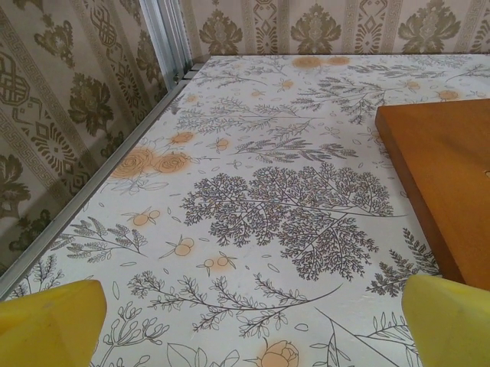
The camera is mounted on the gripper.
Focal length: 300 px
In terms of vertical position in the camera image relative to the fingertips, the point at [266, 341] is further down.
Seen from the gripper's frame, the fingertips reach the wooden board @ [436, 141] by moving 143 mm to the right, 2 mm up and 150 mm forward.
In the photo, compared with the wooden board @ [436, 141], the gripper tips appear lower.
